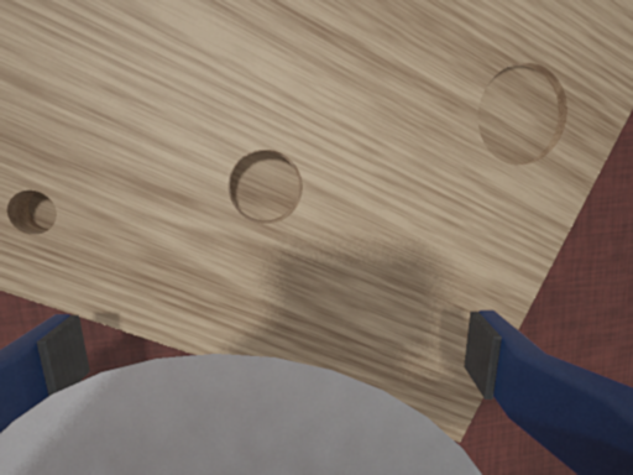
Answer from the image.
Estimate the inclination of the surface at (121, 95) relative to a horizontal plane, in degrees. 0
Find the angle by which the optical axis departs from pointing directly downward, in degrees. 13
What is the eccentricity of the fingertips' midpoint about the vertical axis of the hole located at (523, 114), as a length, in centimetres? 11
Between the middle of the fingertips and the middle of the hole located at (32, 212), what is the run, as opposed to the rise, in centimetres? 8
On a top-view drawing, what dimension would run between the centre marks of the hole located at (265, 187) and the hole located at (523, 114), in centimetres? 9
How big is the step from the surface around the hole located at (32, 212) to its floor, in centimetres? 1
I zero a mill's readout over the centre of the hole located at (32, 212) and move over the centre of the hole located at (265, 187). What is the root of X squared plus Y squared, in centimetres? 7
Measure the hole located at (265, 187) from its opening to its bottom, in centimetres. 1
